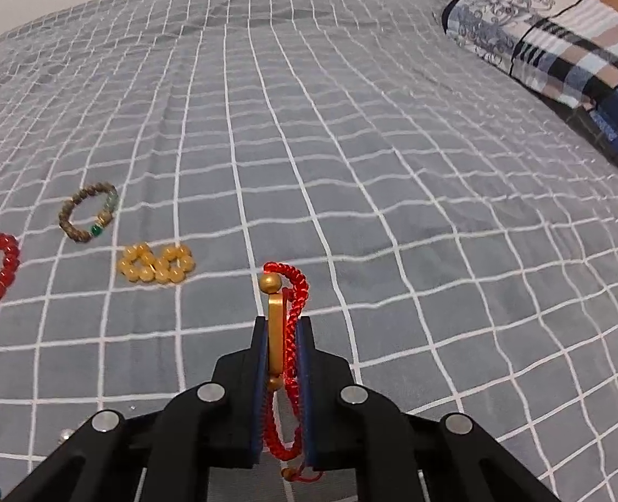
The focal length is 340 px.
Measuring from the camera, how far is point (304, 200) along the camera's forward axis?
25.3 centimetres

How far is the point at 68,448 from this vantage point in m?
0.046

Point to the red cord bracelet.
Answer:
[285, 327]

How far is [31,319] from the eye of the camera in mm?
168

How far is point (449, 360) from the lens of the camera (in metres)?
0.184

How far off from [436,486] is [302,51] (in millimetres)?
595

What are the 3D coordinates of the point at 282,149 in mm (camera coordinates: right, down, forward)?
(-24, -93, 299)

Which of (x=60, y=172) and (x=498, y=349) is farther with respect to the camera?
(x=60, y=172)

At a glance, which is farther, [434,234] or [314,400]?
[434,234]

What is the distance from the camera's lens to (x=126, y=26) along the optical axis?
58.6cm

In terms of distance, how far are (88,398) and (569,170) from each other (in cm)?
51.1

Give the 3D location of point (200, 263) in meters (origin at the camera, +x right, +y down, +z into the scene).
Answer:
(-0.070, 0.009, 0.213)

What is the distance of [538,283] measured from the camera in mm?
217

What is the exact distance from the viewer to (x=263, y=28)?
594 millimetres

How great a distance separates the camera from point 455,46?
0.629 metres

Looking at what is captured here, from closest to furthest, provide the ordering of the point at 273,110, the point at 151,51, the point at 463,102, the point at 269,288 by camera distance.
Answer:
the point at 269,288 < the point at 273,110 < the point at 463,102 < the point at 151,51

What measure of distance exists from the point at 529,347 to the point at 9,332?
356 millimetres

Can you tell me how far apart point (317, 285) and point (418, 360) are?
77 millimetres
